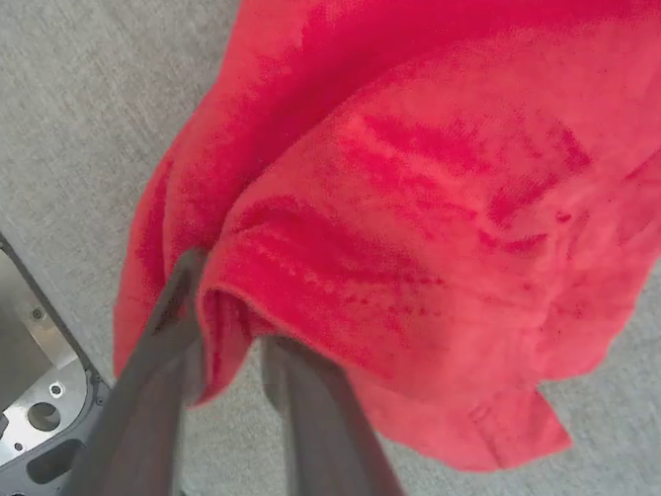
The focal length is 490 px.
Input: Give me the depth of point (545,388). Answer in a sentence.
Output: I'd estimate 143 mm.
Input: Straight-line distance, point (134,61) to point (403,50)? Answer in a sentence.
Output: They're about 65 mm apart.
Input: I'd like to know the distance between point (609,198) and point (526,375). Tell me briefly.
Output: Just about 45 mm.
